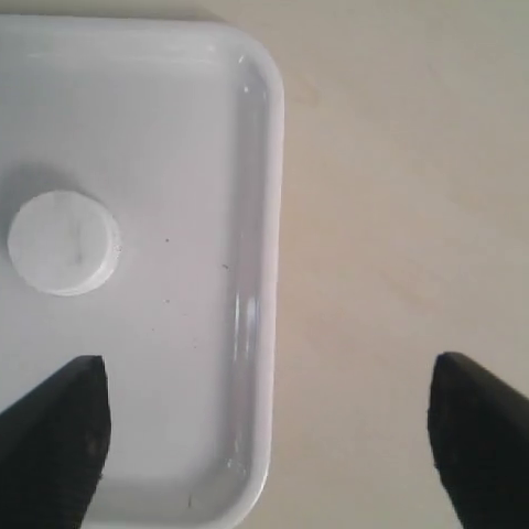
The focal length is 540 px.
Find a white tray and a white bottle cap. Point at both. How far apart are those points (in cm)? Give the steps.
White tray: at (154, 118), depth ≈ 22.7 cm
White bottle cap: at (64, 237), depth ≈ 21.1 cm
Gap in the image plane ≈ 5.9 cm
Depth gap = 22.7 - 21.1 = 1.6 cm
Distance = sqrt(gap in the image plane^2 + depth gap^2) = sqrt(5.9^2 + 1.6^2) = 6.1 cm
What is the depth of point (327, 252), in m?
0.221
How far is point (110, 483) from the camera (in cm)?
21.2
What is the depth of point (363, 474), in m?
0.212
